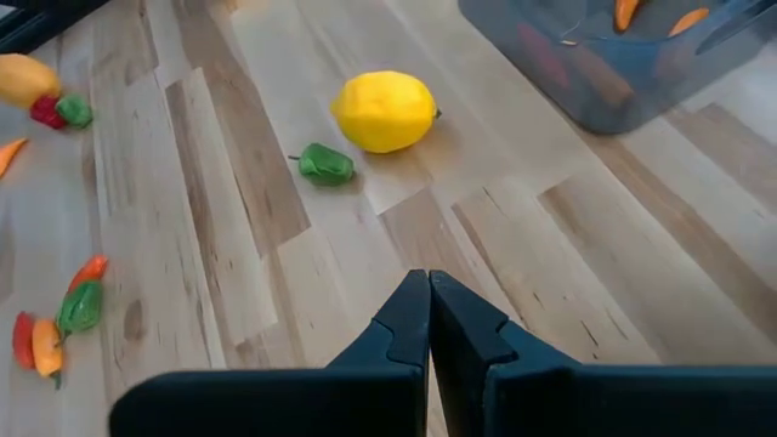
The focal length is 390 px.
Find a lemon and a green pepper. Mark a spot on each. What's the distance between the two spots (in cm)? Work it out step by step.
Lemon: at (383, 109), depth ≈ 23.8 cm
Green pepper: at (324, 164), depth ≈ 26.7 cm
Offset across the image ≈ 5.0 cm
Depth offset = 26.7 - 23.8 = 2.9 cm
Distance = sqrt(offset across the image^2 + depth offset^2) = sqrt(5.0^2 + 2.9^2) = 5.8 cm
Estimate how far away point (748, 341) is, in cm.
17.9
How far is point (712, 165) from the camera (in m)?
0.212
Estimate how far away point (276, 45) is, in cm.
36.1
